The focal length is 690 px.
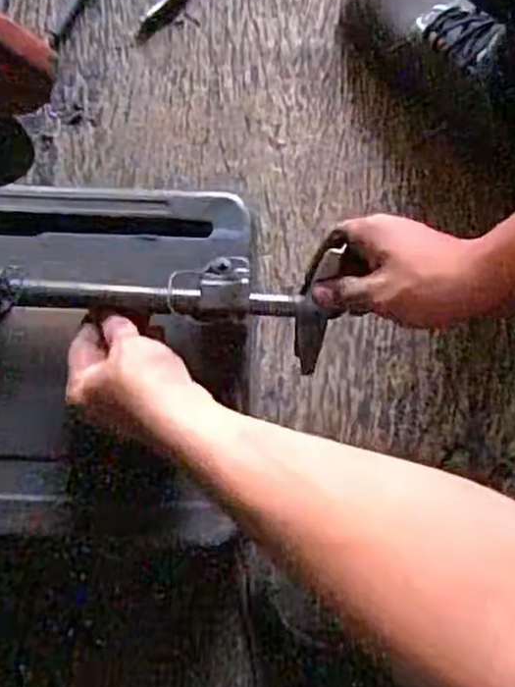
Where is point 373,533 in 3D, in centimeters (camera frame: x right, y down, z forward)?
(4.7, 7.1, 31.8)

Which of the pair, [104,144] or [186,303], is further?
[104,144]

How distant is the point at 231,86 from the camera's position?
622 mm

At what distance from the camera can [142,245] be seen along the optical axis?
1.784 feet

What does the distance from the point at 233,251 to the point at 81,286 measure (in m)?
0.12

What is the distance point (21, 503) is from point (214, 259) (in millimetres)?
215

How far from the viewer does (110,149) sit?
0.61m

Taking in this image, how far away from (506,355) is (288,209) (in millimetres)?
220

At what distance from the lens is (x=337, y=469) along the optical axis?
0.36 meters

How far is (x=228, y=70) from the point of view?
2.039 feet

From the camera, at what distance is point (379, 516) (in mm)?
324

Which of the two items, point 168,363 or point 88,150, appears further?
point 88,150

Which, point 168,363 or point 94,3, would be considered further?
point 94,3

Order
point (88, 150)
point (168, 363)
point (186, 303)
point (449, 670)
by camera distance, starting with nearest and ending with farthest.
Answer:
point (449, 670) → point (168, 363) → point (186, 303) → point (88, 150)

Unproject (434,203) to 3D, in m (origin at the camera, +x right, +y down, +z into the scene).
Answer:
(0.158, -0.128, 0.613)

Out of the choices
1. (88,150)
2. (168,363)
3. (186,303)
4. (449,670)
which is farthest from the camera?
(88,150)

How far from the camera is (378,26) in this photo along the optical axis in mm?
596

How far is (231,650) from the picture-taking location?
0.49 metres

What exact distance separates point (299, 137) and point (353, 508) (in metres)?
0.39

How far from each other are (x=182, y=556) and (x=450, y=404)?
24.7cm

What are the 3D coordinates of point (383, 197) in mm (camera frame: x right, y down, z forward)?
(114, -134, 617)

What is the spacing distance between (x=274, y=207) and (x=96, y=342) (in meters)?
0.21

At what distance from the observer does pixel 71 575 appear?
51.8cm
